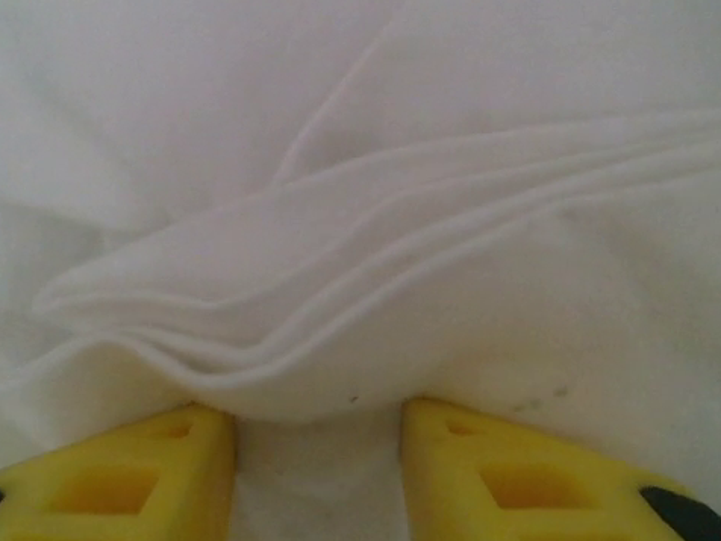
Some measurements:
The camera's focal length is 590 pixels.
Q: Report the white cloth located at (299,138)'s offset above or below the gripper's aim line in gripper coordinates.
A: up 1.6 inches
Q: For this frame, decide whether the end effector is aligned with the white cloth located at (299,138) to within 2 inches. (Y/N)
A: Y
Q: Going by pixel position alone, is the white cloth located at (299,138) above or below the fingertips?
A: above
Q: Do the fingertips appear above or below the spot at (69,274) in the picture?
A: below
